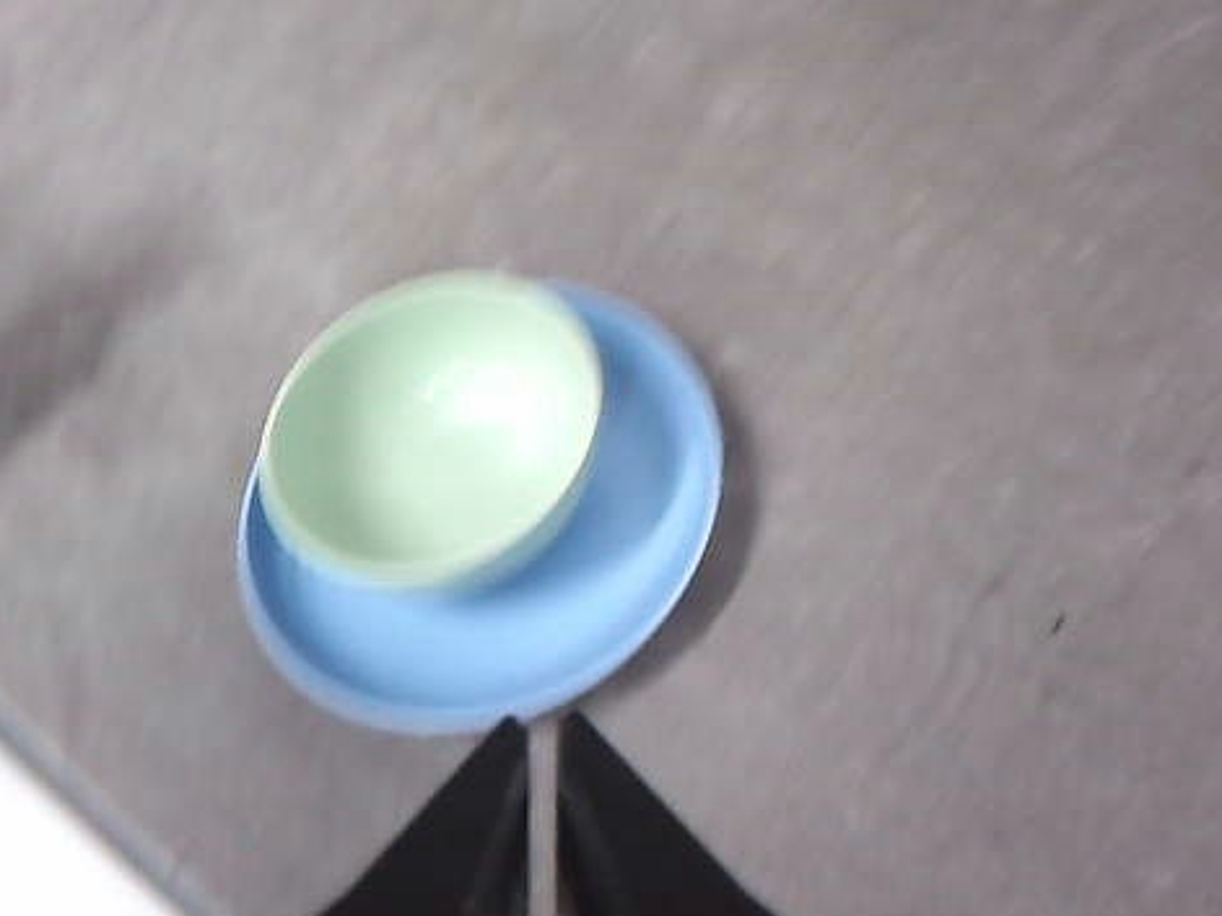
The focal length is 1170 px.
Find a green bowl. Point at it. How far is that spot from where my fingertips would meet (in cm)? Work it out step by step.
Where the fingertips would meet: pixel (546, 754), depth ≈ 12.3 cm
Green bowl: pixel (431, 426), depth ≈ 49.9 cm
Ahead = object depth - fingertip depth = 49.9 - 12.3 = 37.6 cm
Right of the fingertips ≈ -4.6 cm
Down from the fingertips ≈ -5.0 cm
Total distance = √(ahead² + right² + down²) = √(37.6² + (-4.6)² + (-5.0)²) = 38.2 cm
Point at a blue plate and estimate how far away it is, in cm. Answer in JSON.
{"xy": [403, 660], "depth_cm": 45.2}
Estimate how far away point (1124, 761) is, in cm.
38.5
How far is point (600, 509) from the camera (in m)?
0.469
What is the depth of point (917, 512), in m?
0.445
